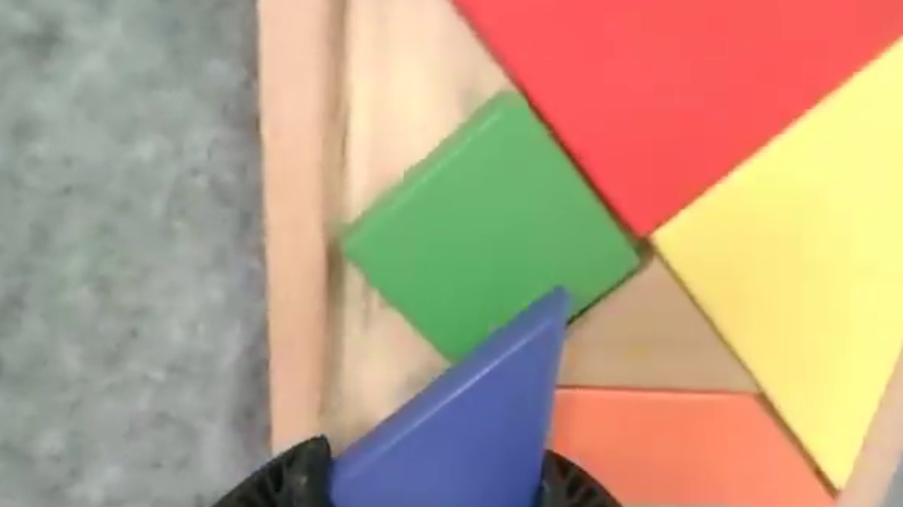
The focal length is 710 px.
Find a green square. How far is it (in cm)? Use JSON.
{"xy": [488, 228], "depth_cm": 11.7}
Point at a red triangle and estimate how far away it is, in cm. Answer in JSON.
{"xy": [683, 77], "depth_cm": 10.7}
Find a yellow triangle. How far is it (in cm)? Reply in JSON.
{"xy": [803, 281], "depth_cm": 12.4}
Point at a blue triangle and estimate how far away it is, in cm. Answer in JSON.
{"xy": [460, 467], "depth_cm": 11.5}
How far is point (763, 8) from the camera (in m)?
0.104
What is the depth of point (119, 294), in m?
0.129
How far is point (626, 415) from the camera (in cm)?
13.6
